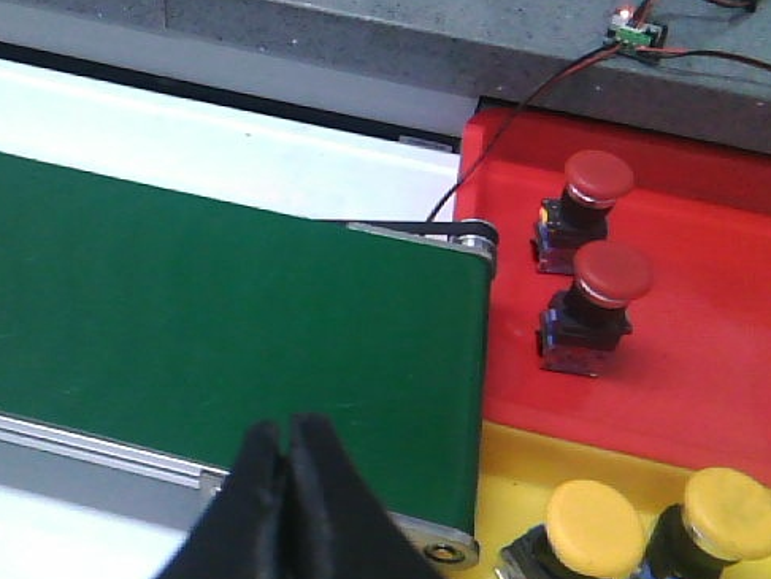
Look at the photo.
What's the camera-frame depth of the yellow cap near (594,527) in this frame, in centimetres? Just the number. 29.8
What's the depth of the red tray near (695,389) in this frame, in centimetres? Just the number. 43.3
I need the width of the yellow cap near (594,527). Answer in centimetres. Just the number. 3.6
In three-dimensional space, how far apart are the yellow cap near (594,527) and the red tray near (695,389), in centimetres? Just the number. 17.6
